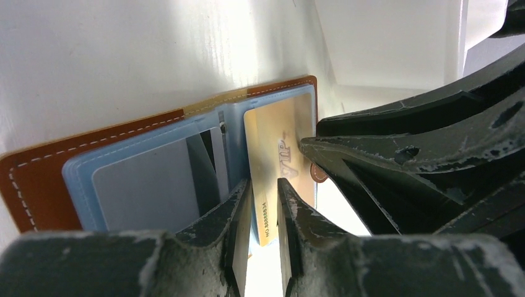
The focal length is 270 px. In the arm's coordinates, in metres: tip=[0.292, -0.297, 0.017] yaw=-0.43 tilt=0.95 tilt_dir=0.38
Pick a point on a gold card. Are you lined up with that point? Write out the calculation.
Gold card: pixel (277, 148)
Where the gripper would land if lowered vertically: (263, 182)
Gap right in the picture ~ 0.010 m
Gap up in the picture ~ 0.018 m
Picture right, in the arm's axes = (cos(yaw), sin(yaw)) = (cos(-0.43), sin(-0.43)) = (0.909, -0.417)
Picture up, in the arm's axes = (-sin(yaw), cos(yaw)) = (0.417, 0.909)
Move = gap right * picture right + gap up * picture up = 0.010 * (0.909, -0.417) + 0.018 * (0.417, 0.909) = (0.017, 0.012) m
Goal = tip + move = (0.292, -0.297) + (0.017, 0.012) = (0.309, -0.285) m
Length of the move = sqrt(0.017**2 + 0.012**2) = 0.021 m
Lined up (within 0.02 m)? 0.021 >= 0.02, so no
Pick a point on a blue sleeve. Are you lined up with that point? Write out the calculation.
Blue sleeve: pixel (234, 139)
Where the gripper would land if lowered vertically: (263, 182)
Gap right in the picture ~ -0.019 m
Gap up in the picture ~ 0.027 m
Picture right, in the arm's axes = (cos(yaw), sin(yaw)) = (cos(-0.43), sin(-0.43)) = (0.909, -0.417)
Picture up, in the arm's axes = (-sin(yaw), cos(yaw)) = (0.417, 0.909)
Move = gap right * picture right + gap up * picture up = -0.019 * (0.909, -0.417) + 0.027 * (0.417, 0.909) = (-0.006, 0.032) m
Goal = tip + move = (0.292, -0.297) + (-0.006, 0.032) = (0.286, -0.265) m
Length of the move = sqrt((-0.006)**2 + 0.032**2) = 0.033 m
Lined up (within 0.02 m)? 0.033 >= 0.02, so no
